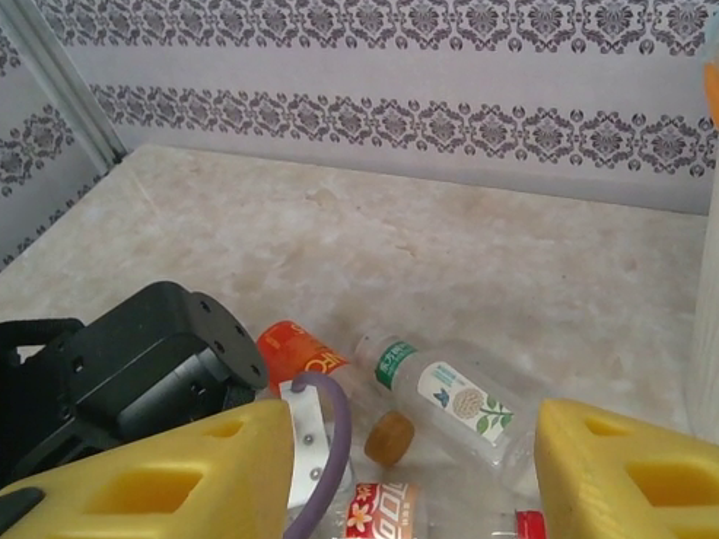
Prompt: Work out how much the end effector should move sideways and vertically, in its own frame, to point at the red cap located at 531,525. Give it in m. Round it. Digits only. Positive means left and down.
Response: [-0.08, 0.27]

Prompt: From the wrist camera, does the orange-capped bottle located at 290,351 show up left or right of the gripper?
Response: left

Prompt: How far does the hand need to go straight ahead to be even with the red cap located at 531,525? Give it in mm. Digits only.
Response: 175

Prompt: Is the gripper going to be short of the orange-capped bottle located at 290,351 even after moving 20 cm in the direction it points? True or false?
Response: true

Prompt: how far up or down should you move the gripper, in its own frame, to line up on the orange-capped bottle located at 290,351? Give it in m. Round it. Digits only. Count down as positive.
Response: 0.24

